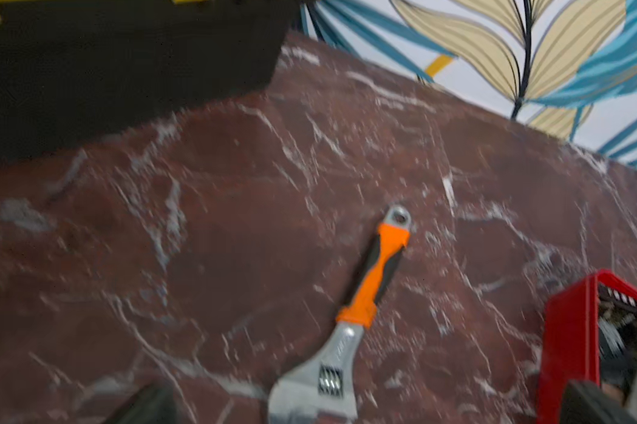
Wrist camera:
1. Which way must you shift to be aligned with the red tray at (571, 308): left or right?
right
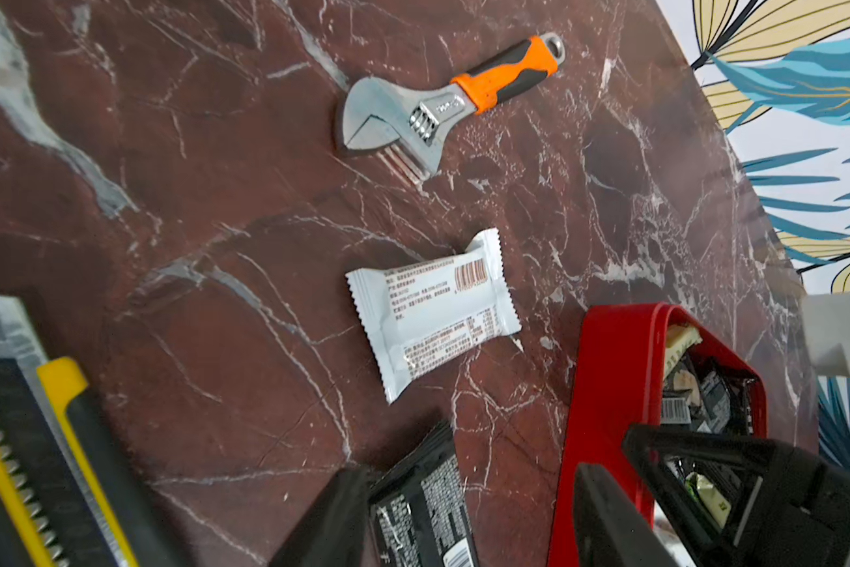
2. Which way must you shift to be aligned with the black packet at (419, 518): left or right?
left
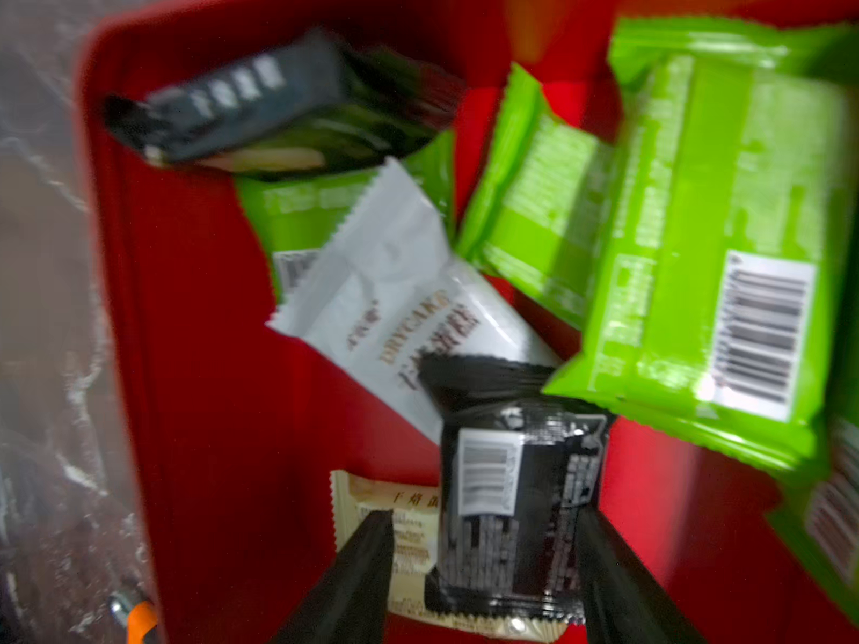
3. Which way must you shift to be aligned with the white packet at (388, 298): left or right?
left
